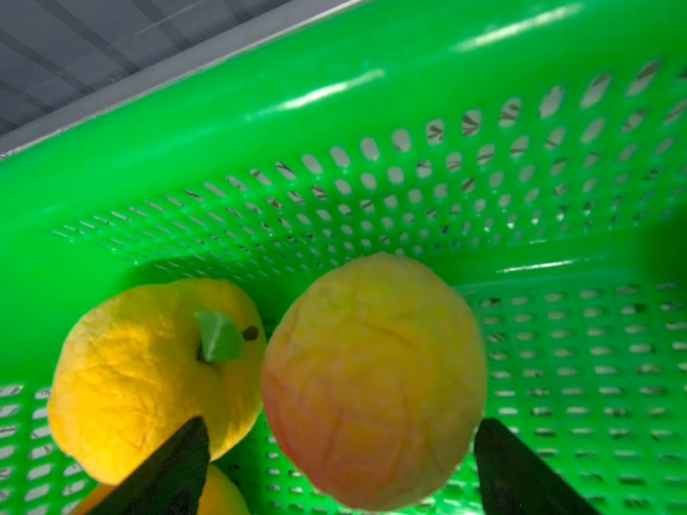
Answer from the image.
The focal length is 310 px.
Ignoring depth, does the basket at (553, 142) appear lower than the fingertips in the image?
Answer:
No.
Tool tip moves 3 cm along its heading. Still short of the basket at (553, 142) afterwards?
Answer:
No.
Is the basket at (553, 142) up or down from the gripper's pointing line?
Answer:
Up.
